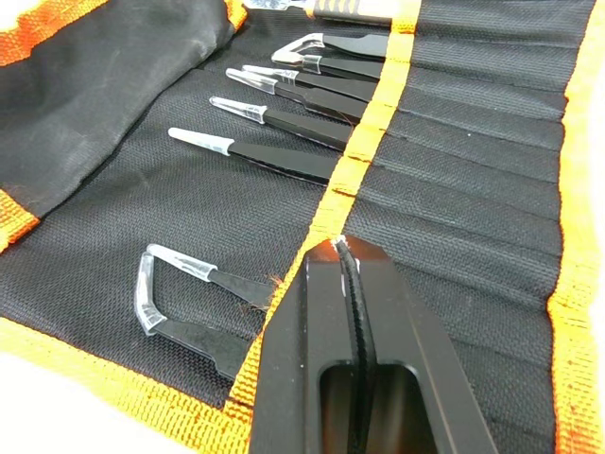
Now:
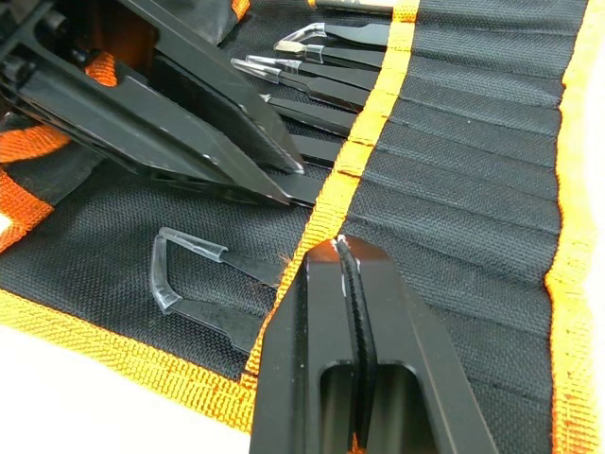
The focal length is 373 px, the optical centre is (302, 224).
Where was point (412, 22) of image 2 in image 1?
[411, 33]
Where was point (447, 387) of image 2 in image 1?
on the gripper
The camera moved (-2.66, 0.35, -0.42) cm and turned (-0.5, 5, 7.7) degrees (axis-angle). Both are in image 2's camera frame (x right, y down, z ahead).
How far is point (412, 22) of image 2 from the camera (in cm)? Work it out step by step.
Same point in image 1: (411, 33)
Lens distortion: small
With the camera's turn undone = (411, 33) rotated by (0.5, -5, -7.7) degrees = (351, 22)
Disparity in x = 351 - 412 = -61 px
Pixels from centre = 351 - 302 = 49 px
Depth = (focal length * move right - pixels from centre * move ahead) / disparity = (373 * (-2.66) - 49 * (-0.42)) / (-61) = (-992.18 - (-20.58)) / (-61) = -971.6 / (-61) = 15.9 cm
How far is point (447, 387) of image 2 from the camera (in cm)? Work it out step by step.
Same point in image 1: it moves with the camera, so can't triangulate
Estimated depth ≈ 5.5 cm
